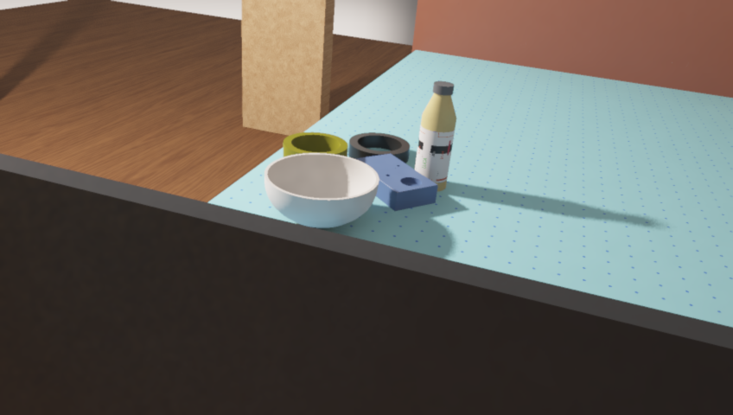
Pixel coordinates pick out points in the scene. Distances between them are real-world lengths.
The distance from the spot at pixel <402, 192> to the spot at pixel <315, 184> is 12.5 centimeters.
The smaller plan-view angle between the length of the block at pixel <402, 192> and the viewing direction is 33 deg.
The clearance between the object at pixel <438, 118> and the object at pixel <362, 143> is 5.3 centimeters.
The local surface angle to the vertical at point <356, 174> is 11 deg.
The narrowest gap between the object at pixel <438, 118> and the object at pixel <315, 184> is 11.1 centimeters.
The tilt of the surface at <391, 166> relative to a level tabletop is 0 deg.
